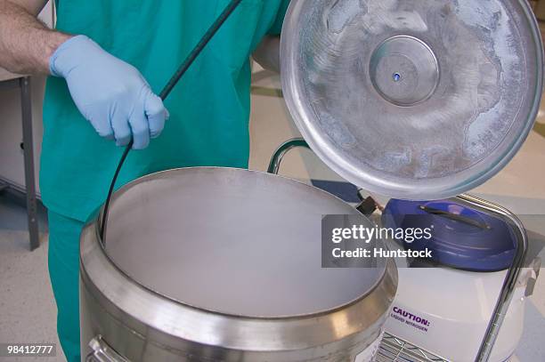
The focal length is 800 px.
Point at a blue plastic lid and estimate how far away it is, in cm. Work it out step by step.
Location: (455, 233)
Opposite edges: (386, 210), (514, 254)
Apparent span = sqrt((514 - 386)^2 + (254 - 210)^2) = 135 px
Physical span ≈ 19.9 cm
Depth = focal length * physical span / apparent span = 800 * 19.9 / 135 = 117.9 cm
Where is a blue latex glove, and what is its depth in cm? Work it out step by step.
Location: (109, 92)
Opposite edges: (61, 45), (157, 136)
Apparent span = sqrt((157 - 61)^2 + (136 - 45)^2) = 132 px
Physical span ≈ 15.9 cm
Depth = focal length * physical span / apparent span = 800 * 15.9 / 132 = 96.4 cm
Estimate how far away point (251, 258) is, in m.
1.046
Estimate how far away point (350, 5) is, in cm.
95.0
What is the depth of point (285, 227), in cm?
103.1
